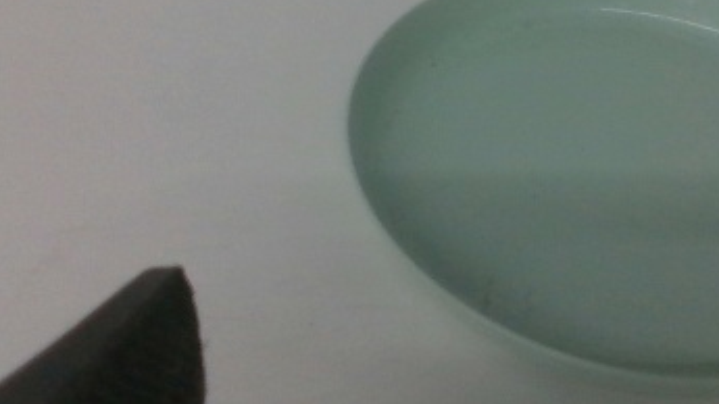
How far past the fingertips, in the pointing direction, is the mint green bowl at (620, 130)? 18.8 cm
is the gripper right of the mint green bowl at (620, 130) No
